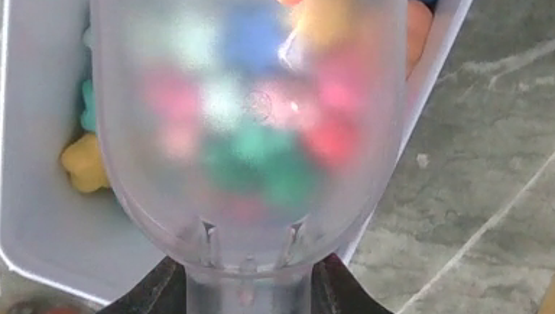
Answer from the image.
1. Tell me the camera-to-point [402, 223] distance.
22.6 centimetres.
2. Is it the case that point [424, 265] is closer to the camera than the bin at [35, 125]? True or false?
False.
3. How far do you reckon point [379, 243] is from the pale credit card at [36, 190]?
I don't see any pale credit card in this image.
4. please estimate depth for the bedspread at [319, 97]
I can't find the bedspread in this picture.
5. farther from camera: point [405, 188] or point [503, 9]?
Point [405, 188].
